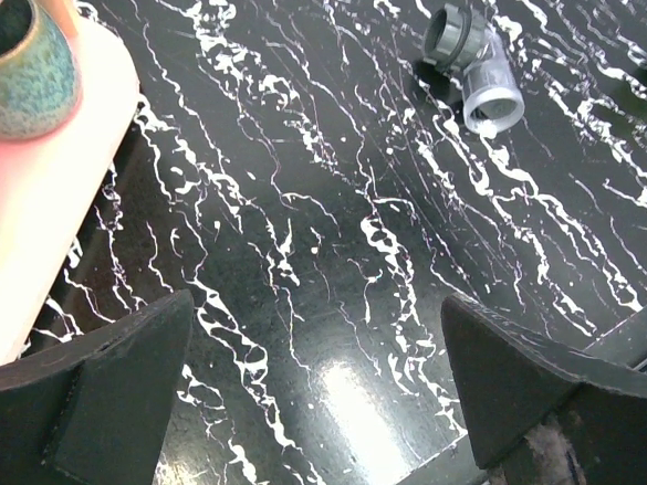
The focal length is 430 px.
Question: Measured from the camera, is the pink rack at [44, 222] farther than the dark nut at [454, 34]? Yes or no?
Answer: no

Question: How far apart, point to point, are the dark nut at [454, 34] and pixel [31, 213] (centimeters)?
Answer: Roughly 42.4 centimeters in a straight line.

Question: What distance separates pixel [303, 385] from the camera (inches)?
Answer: It's 13.5 inches away.

